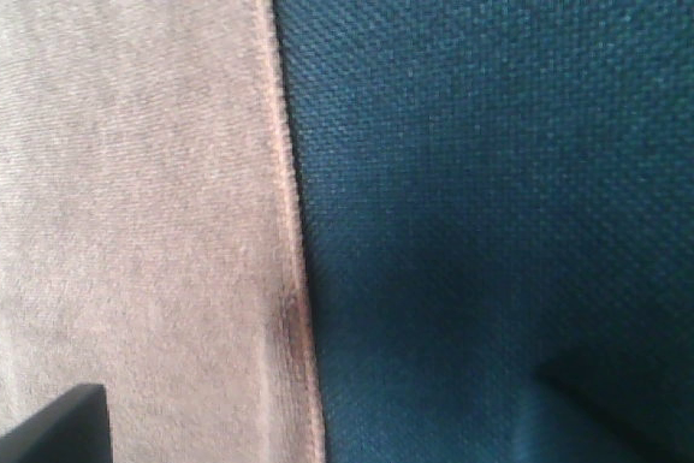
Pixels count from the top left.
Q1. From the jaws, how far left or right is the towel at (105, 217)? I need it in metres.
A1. Relative to the jaws, the side-to-side position of the towel at (105, 217) is 0.06 m left.

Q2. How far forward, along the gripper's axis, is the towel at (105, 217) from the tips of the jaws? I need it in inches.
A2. Projected onto the approach axis, the distance from the fingertips to the towel at (105, 217) comes to 3 in.

